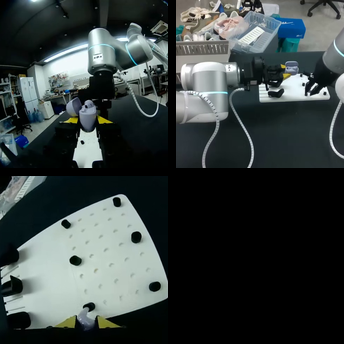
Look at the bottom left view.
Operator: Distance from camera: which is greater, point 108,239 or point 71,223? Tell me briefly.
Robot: It would be point 71,223.
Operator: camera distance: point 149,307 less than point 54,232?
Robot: yes
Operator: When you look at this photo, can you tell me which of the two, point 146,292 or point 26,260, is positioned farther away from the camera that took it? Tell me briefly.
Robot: It's point 26,260.
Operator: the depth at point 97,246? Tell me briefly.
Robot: Around 0.146 m.
